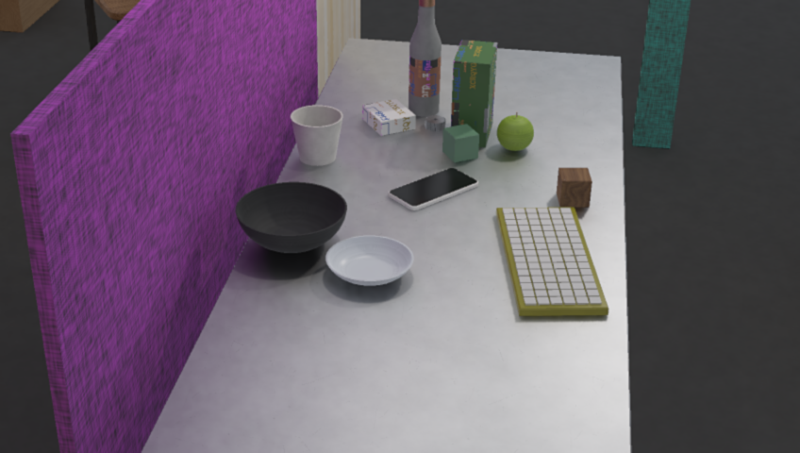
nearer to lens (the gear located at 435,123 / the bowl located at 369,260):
The bowl.
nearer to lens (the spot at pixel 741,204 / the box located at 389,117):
The box located at 389,117.
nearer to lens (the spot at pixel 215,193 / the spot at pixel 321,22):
The spot at pixel 215,193.
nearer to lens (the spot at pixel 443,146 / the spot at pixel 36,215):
The spot at pixel 36,215.
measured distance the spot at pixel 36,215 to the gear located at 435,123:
1.1 meters.
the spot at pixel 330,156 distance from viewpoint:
2.2 meters.
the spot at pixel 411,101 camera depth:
2.4 meters.
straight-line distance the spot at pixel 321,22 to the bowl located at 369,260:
1.5 meters.
